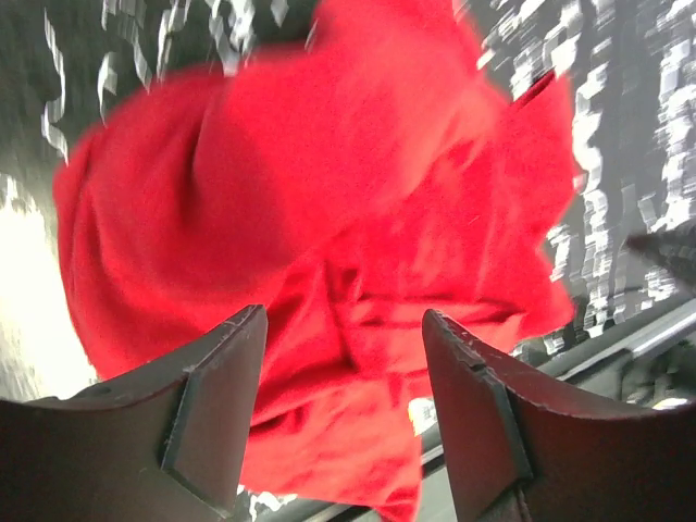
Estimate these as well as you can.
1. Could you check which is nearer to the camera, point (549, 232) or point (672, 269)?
Point (672, 269)
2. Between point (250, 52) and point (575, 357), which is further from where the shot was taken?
Point (575, 357)
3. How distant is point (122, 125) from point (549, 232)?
0.315 meters
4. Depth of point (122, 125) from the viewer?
0.188 meters
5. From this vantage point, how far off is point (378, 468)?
0.284 meters
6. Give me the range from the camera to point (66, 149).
0.187 meters
